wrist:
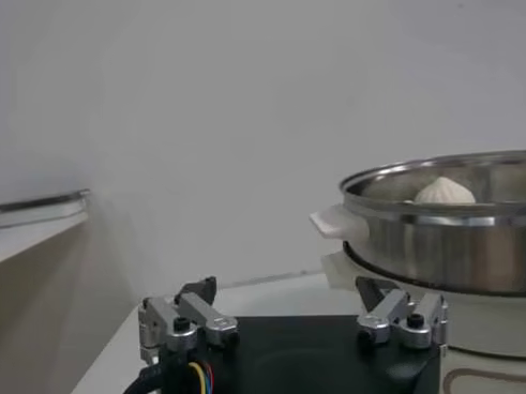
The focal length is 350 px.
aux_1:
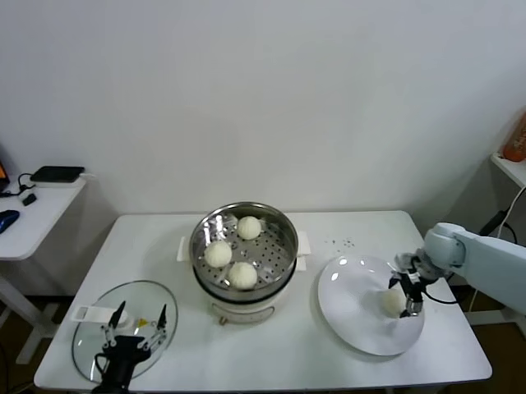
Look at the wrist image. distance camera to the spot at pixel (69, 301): 0.746 meters.
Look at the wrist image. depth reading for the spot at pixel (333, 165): 0.690 meters.
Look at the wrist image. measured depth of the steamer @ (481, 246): 0.263 meters.
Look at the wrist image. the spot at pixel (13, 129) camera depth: 0.690 meters.
